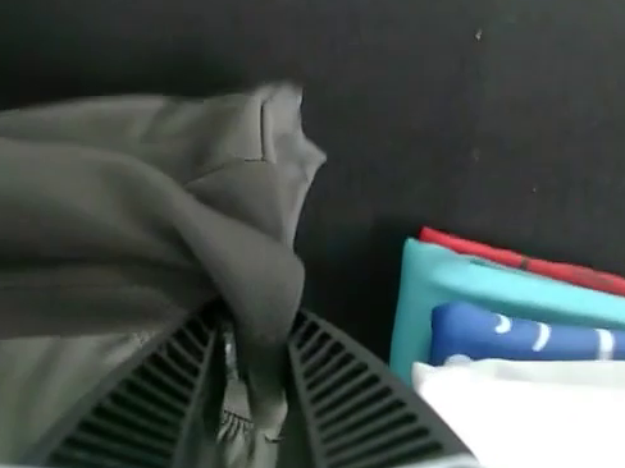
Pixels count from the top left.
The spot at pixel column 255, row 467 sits 219 millimetres from the camera.
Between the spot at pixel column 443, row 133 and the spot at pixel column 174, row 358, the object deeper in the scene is the spot at pixel column 443, row 133.
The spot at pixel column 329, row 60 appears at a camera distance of 261 millimetres.
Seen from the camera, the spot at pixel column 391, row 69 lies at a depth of 264 millimetres.
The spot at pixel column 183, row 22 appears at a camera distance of 254 millimetres.
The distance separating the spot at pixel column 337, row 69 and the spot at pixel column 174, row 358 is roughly 185 millimetres.
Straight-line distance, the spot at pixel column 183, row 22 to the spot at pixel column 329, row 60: 68 millimetres.
